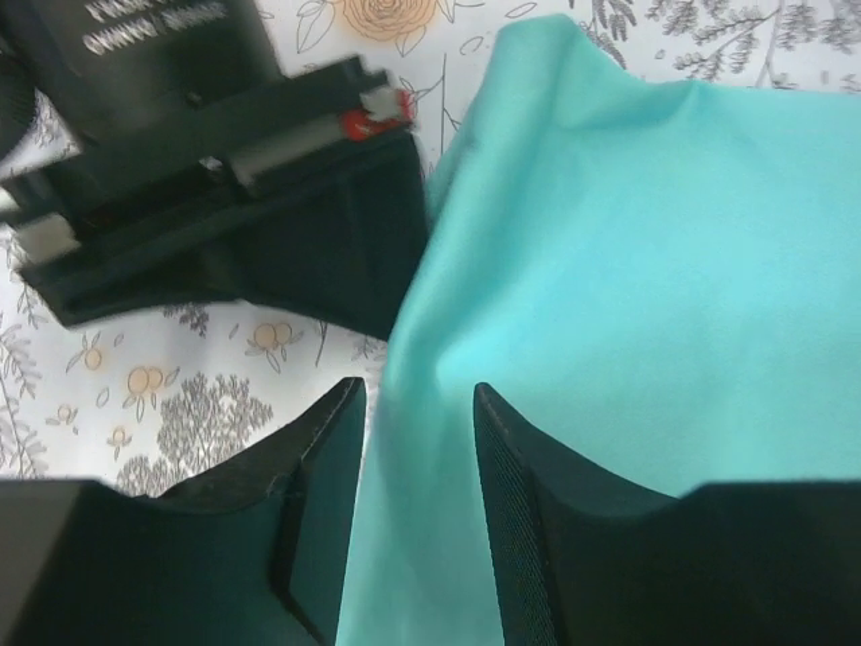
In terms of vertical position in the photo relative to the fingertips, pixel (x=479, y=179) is further up.
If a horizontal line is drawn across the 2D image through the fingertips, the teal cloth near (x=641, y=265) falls above it.
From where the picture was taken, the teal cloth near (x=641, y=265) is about 0.170 metres away.
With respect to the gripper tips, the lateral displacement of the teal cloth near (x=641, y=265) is 0.073 metres right.
